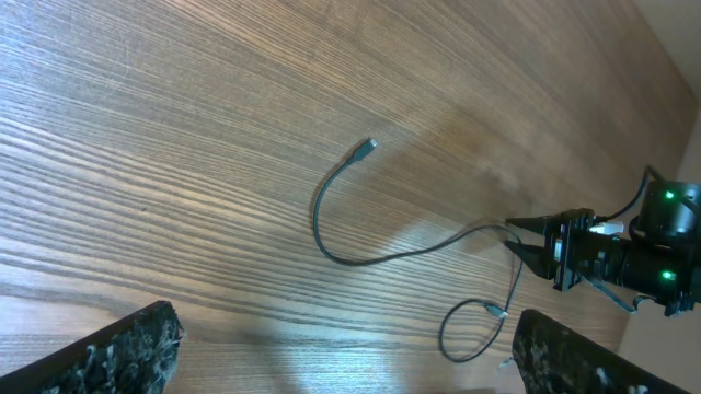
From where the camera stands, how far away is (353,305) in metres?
0.415

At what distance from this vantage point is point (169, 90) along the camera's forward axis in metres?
0.283

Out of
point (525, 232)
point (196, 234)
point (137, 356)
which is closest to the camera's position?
point (137, 356)

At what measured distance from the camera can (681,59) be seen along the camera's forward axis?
71.3cm

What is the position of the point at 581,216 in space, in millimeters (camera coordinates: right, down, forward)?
(288, 23, 442)

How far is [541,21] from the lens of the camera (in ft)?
1.632

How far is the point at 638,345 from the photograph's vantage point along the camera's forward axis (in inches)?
32.36

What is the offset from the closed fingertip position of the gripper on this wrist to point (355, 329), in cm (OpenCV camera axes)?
(0.6, 12.4, 32.8)

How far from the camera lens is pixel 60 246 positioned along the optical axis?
26.5 cm

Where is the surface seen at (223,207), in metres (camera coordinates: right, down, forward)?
(-0.115, 0.008, 0.321)

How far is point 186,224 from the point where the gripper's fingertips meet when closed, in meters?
0.255

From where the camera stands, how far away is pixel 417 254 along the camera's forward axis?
45.3cm

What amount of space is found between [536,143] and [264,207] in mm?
426

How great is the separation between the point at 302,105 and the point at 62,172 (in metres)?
0.198

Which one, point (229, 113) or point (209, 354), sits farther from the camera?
point (209, 354)

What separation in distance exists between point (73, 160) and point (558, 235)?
50.8 centimetres

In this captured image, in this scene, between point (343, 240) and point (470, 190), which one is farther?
point (470, 190)

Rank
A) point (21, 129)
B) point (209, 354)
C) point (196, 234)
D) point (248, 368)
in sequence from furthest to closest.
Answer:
1. point (248, 368)
2. point (209, 354)
3. point (196, 234)
4. point (21, 129)

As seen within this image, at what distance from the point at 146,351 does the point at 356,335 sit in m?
0.372

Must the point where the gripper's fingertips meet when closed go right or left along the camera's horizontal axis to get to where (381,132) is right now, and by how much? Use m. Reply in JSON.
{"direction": "right", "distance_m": 0.035}

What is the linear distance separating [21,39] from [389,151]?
0.317m

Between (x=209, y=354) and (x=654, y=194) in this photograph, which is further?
(x=654, y=194)

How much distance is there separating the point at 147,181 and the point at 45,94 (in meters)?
0.086

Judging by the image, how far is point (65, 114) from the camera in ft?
0.829

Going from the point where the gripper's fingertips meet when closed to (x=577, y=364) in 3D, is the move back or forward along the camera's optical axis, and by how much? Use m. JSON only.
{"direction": "back", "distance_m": 0.025}

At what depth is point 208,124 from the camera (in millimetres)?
303

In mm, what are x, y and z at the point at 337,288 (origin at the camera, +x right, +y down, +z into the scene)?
(-15, 102, 400)
